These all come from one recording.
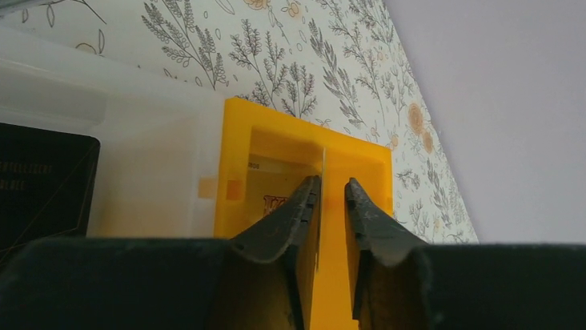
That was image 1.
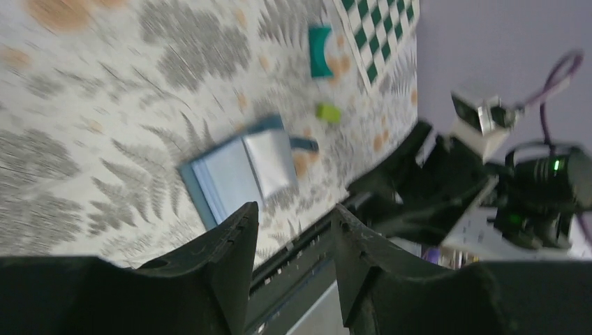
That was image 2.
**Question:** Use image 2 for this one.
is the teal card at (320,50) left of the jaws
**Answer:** no

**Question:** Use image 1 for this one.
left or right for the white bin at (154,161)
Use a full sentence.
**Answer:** To bring the tool in line with the white bin at (154,161), nudge it left.

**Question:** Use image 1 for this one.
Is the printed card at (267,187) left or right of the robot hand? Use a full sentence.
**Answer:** Horizontally, the printed card at (267,187) is offset from the gripper to the left.

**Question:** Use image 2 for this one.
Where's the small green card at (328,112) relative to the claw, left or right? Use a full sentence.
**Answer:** Relative to the gripper, the small green card at (328,112) is on the right.

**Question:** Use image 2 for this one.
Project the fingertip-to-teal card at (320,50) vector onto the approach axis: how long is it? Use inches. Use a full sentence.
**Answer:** Counting only the direction the gripper points, the teal card at (320,50) is ahead of the jaw tips by 14 inches.

